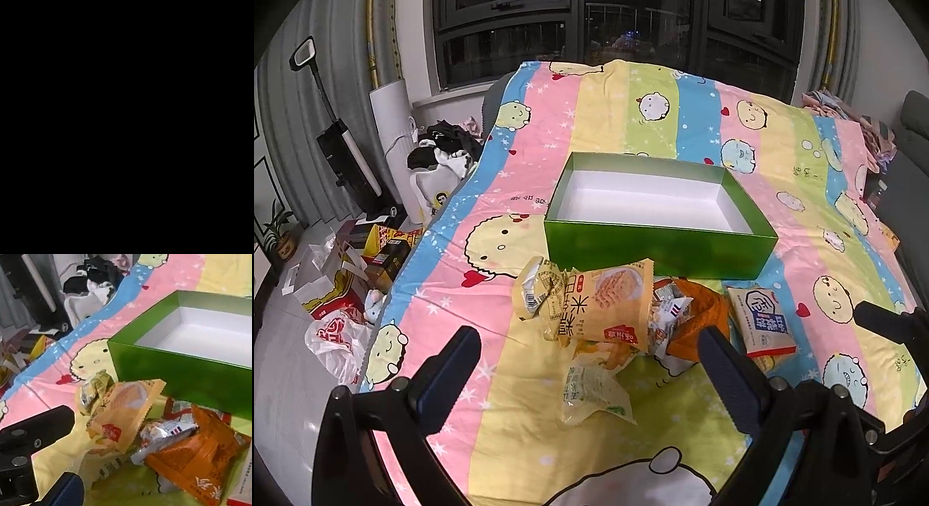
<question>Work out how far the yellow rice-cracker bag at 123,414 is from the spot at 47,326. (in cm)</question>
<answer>approximately 133.7 centimetres</answer>
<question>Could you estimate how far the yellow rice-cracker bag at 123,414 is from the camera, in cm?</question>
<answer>approximately 25.6 centimetres</answer>
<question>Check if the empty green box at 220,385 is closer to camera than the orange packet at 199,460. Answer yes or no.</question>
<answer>no</answer>
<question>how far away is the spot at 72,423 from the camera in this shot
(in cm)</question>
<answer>approximately 15.7 centimetres</answer>
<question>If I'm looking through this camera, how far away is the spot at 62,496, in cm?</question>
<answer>approximately 9.0 centimetres</answer>
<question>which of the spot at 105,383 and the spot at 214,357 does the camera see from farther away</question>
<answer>the spot at 214,357</answer>
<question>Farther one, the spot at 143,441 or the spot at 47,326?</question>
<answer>the spot at 47,326</answer>
